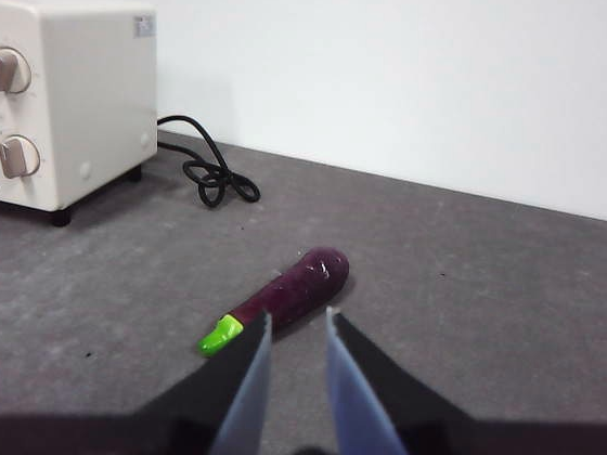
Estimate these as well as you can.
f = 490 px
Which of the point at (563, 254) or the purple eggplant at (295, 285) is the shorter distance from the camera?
purple eggplant at (295, 285)

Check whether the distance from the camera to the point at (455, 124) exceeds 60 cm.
yes

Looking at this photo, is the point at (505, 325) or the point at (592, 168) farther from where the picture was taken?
point at (592, 168)

